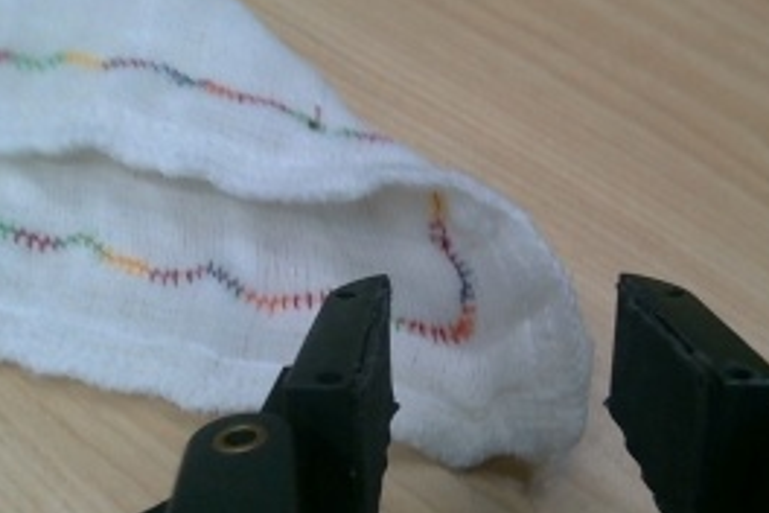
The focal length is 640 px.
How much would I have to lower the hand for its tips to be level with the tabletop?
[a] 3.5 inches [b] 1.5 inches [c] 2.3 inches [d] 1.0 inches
[b] 1.5 inches
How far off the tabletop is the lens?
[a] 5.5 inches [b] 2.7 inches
[a] 5.5 inches
